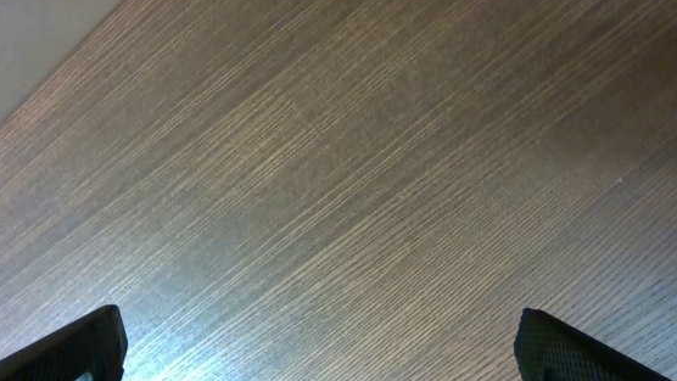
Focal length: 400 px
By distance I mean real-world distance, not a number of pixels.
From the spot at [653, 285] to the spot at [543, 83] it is 5.4 in.
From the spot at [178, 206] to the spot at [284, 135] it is 3.7 in.
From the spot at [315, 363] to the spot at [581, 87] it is 9.8 in.
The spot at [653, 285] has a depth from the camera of 9.5 in.
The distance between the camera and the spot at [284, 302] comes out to 10.6 in.
